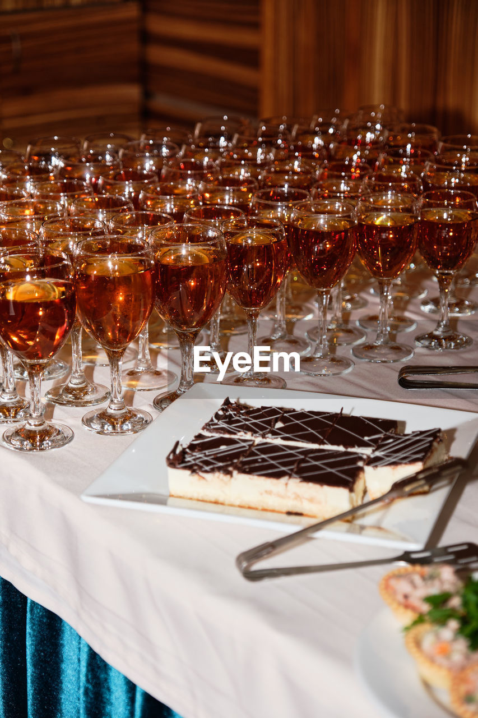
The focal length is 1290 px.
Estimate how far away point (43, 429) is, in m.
1.088
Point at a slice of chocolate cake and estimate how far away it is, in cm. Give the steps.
Location: (265, 475)
Opposite edges: (168, 466), (363, 485)
Size in the image = sqrt((363 - 168)**2 + (485 - 466)**2) = 196 px
Real size ~ 14.1 cm
Depth = focal length * real size / size in the image = 1290 * 14.1 / 196 = 92.8 cm
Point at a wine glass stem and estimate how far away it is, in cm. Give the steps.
Location: (251, 337)
Opposite edges: (248, 377), (253, 309)
Size in the image = sqrt((253 - 248)**2 + (377 - 309)**2) = 68 px
Real size ~ 6.5 cm
Depth = focal length * real size / size in the image = 1290 * 6.5 / 68 = 123.3 cm
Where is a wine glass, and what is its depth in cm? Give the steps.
Location: (115, 316)
Opposite edges: (114, 237), (116, 435)
Size in the image = sqrt((116 - 114)**2 + (435 - 237)**2) = 198 px
Real size ~ 16.5 cm
Depth = focal length * real size / size in the image = 1290 * 16.5 / 198 = 107.5 cm
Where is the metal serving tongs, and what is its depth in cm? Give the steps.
Location: (298, 536)
Opposite edges: (244, 577), (465, 465)
Size in the image = sqrt((465 - 244)**2 + (577 - 465)**2) = 248 px
Real size ~ 17.3 cm
Depth = focal length * real size / size in the image = 1290 * 17.3 / 248 = 90.0 cm
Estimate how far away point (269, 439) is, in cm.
97.2
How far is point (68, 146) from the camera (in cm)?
172.1
